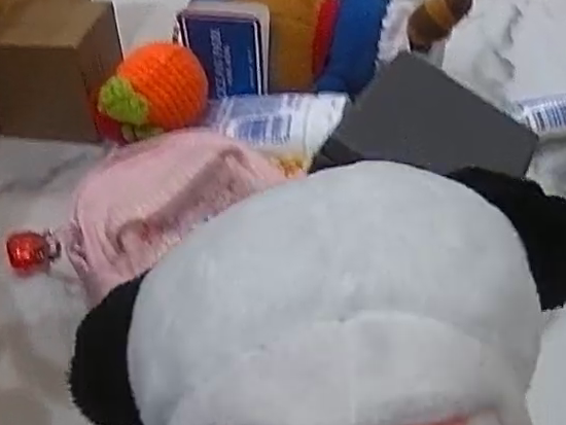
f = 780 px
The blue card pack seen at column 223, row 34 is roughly thirty-six millimetres across.
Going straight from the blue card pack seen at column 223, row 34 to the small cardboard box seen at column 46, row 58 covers eighty-two millimetres.
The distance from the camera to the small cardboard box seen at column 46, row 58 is three hundred twenty-three millimetres.
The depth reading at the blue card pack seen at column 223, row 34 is three hundred thirty-six millimetres.
